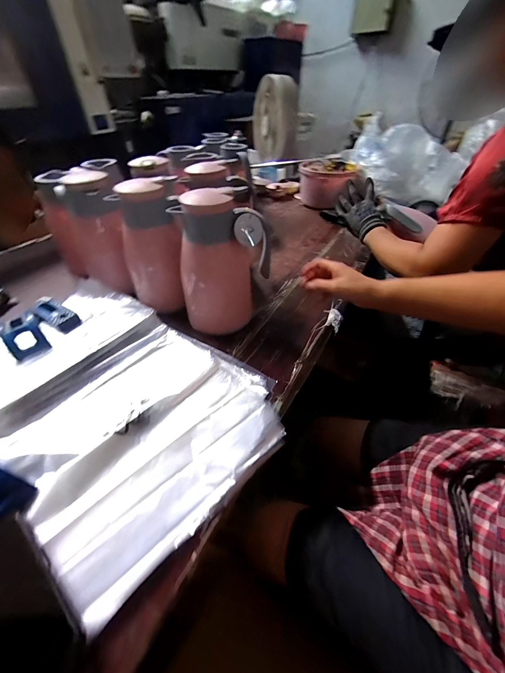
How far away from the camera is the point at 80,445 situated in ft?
1.271

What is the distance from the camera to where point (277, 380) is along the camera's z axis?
1.552 feet

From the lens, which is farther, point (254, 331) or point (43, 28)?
point (43, 28)

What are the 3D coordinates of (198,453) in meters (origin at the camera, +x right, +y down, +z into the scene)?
(-0.075, 0.163, 0.378)

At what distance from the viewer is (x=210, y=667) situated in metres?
0.356

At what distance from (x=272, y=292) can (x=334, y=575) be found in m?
0.533

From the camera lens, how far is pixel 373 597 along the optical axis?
1.113 ft

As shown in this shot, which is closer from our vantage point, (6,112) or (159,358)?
(159,358)

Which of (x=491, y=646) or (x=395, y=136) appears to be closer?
(x=491, y=646)

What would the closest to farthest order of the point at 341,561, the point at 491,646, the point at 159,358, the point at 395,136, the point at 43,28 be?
the point at 491,646, the point at 341,561, the point at 159,358, the point at 395,136, the point at 43,28

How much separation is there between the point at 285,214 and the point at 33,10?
1753mm

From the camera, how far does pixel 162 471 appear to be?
14.22 inches

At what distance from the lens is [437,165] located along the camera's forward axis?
1073 mm

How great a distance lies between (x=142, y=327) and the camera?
554 mm

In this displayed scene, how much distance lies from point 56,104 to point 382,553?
2.466 meters

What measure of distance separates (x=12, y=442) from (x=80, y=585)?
0.223m

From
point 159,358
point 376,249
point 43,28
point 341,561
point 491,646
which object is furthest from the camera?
point 43,28

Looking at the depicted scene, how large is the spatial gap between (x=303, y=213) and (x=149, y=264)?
0.721 meters

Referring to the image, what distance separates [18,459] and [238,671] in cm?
40.7

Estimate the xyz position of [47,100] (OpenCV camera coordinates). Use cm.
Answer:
(-118.3, -136.4, 156.8)

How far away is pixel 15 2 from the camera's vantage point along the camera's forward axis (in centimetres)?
130.5

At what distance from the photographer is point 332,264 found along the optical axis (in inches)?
19.00

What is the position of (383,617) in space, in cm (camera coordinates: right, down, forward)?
(15.5, 33.4, 32.3)
